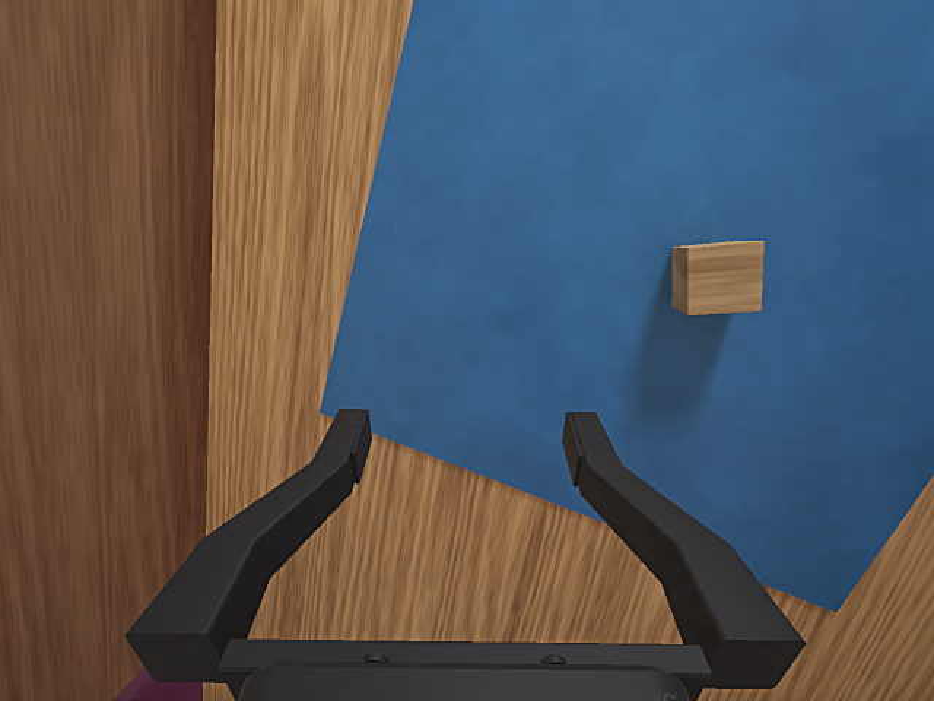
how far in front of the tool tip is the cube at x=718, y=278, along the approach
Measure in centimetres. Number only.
8.9
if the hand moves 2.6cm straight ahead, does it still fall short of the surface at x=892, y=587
Yes.
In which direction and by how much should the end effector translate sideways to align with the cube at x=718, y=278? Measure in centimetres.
right: 12.7
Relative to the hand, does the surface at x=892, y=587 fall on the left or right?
right
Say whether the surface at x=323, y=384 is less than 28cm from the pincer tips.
Yes.
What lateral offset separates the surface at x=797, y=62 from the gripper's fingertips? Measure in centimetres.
right: 16.7
